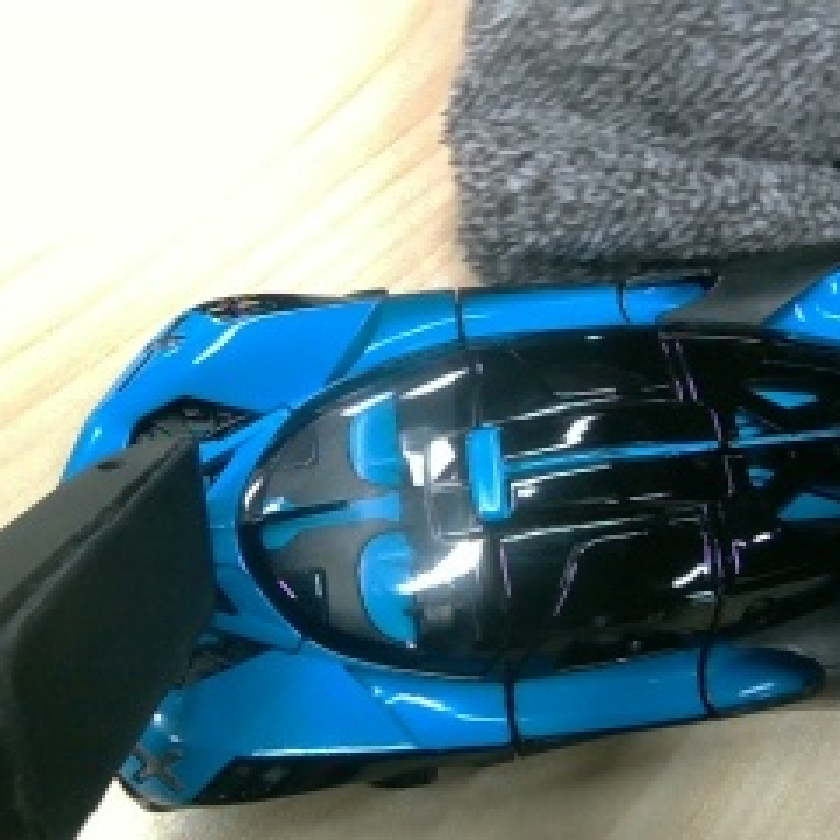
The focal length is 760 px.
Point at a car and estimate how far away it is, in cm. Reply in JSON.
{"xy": [558, 484], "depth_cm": 9.2}
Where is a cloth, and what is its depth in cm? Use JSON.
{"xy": [656, 120], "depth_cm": 12.3}
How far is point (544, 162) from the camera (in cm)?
12.2
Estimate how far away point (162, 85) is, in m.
0.156
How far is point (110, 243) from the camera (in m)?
0.141
